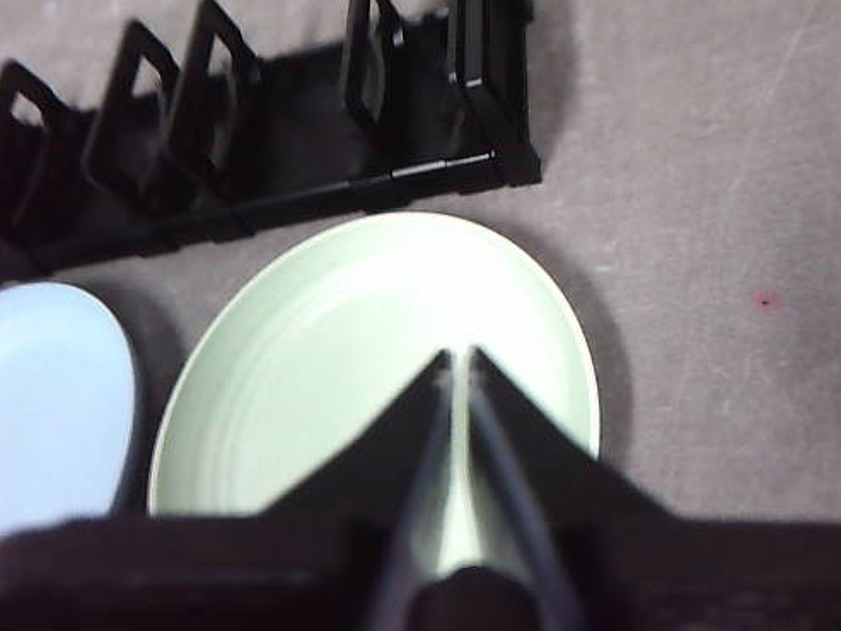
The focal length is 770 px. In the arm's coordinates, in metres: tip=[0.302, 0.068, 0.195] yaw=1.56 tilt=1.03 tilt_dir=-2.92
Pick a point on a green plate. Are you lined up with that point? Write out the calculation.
Green plate: pixel (376, 365)
Going straight down, the gripper lands at: (638, 572)
Offset right in the picture ≈ -0.110 m
Offset up in the picture ≈ 0.095 m
Picture right, in the arm's axes = (cos(yaw), sin(yaw)) = (cos(1.56), sin(1.56)) = (0.011, 1.000)
Picture up, in the arm's axes = (-sin(yaw), cos(yaw)) = (-1.000, 0.011)
Move = offset right × picture right + offset up × picture up = -0.110 × (0.011, 1.000) + 0.095 × (-1.000, 0.011) = (-0.096, -0.109) m
Target = tip + move = (0.302, 0.068) + (-0.096, -0.109) = (0.206, -0.041) m
Length of the move = √((-0.096)² + (-0.109)²) = 0.145 m
Lined up (within 0.02 m)? 0.145 ≥ 0.02, so no
